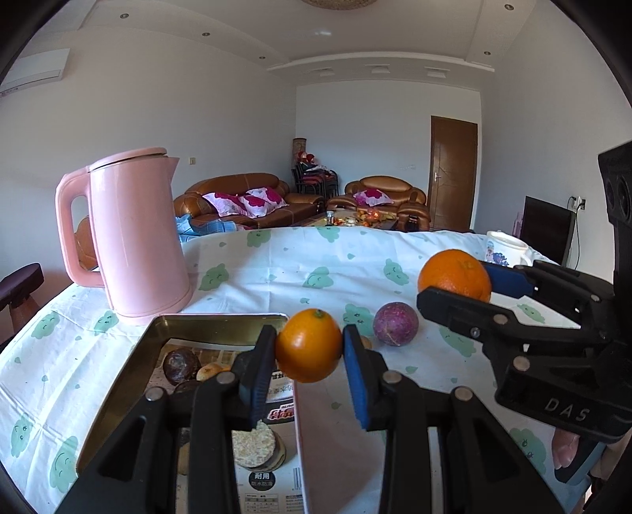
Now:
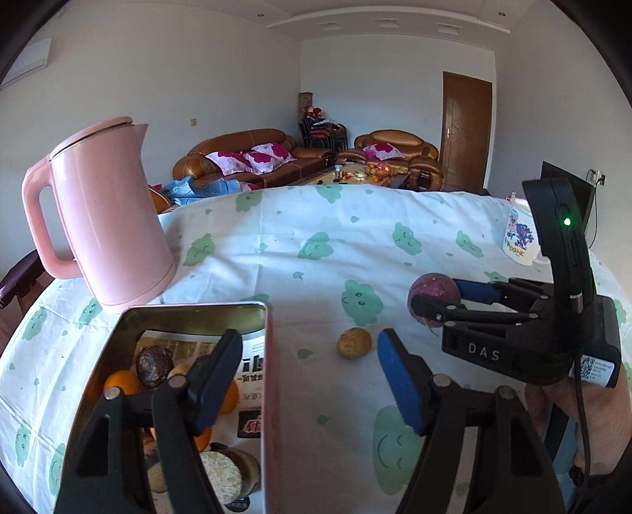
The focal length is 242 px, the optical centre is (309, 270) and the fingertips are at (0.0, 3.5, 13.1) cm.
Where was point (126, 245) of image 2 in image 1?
[154, 263]
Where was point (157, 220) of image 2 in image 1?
[179, 245]
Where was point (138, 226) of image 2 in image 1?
[164, 247]
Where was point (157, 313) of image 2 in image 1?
[186, 321]
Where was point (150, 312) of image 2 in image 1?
[179, 321]
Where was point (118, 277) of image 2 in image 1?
[141, 291]
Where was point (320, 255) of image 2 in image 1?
[322, 285]
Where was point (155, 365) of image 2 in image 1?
[186, 362]
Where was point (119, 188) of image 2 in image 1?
[153, 211]
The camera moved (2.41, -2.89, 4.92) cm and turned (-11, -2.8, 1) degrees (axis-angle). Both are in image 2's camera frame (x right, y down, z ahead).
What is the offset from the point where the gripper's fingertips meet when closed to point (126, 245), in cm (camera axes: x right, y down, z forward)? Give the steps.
In image 1: (154, 263)
Lens distortion: too large to triangulate
Depth by eye ≈ 22.4 cm
Right of the camera ≈ -21.4 cm
Down from the camera ≈ -3.0 cm
From the fingertips = (right, down, depth) − fingertips = (-21.4, -3.0, 22.4) − (0.0, 3.5, 13.1) = (-21.4, -6.5, 9.3) cm
Between the fingers? no
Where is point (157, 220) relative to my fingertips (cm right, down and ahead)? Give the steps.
In image 1: (179, 245)
Lens distortion: too large to triangulate
Depth by eye ≈ 27.4 cm
Right of the camera ≈ -20.5 cm
Down from the camera ≈ -6.8 cm
From the fingertips = (right, down, depth) − fingertips = (-20.5, -6.8, 27.4) − (0.0, 3.5, 13.1) = (-20.5, -10.3, 14.3) cm
Between the fingers? no
